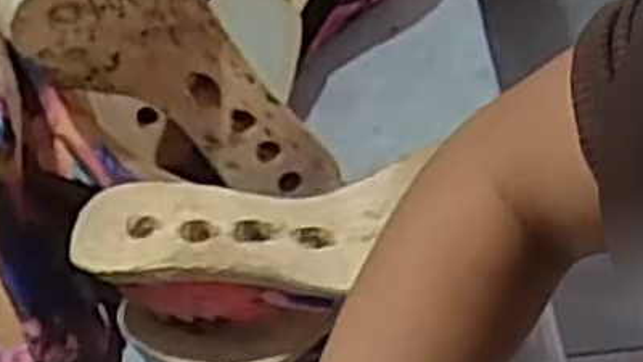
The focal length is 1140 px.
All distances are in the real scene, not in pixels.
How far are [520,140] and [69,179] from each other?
31.2 cm

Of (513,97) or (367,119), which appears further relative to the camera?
(367,119)

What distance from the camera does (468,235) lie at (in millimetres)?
401

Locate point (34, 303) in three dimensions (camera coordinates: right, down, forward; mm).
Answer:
(-151, 64, 604)

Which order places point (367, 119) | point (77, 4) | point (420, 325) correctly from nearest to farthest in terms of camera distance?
1. point (420, 325)
2. point (77, 4)
3. point (367, 119)

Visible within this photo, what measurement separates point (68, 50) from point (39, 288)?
0.13m

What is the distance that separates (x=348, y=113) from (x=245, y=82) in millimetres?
125

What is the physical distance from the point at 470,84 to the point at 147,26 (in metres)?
0.23

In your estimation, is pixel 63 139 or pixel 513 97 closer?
pixel 513 97

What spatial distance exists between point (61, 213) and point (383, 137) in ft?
0.74

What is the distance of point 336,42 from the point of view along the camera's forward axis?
80.5 centimetres

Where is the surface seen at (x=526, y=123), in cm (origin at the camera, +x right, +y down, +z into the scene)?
(7.3, -2.1, 40.3)

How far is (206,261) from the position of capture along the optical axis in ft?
1.92

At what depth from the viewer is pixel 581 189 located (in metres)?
0.39

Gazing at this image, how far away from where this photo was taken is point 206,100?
664 mm

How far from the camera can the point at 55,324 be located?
60.7cm

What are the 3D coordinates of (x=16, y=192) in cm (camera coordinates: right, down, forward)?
(-15.8, 0.6, 59.6)

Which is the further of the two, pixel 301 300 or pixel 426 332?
pixel 301 300

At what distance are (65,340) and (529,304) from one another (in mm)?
287

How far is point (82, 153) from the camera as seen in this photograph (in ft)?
2.07

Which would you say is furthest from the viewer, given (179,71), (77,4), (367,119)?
(367,119)

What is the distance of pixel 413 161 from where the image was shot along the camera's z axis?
0.61 metres

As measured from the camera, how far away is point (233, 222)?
60.1 centimetres
